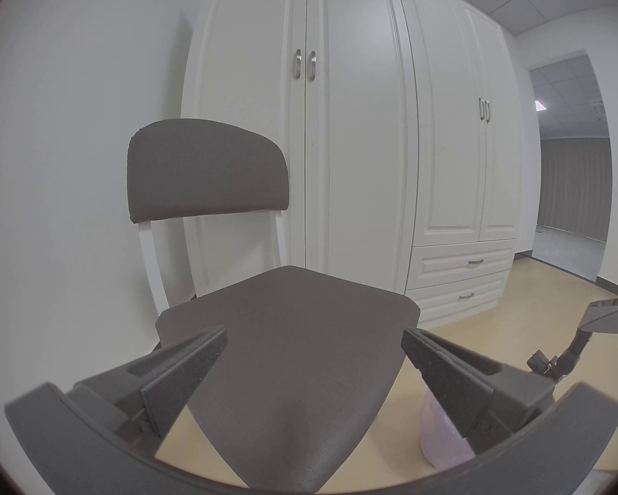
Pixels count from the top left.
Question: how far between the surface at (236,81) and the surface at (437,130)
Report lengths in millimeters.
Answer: 715 mm

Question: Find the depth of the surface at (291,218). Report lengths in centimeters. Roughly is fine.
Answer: 60 cm

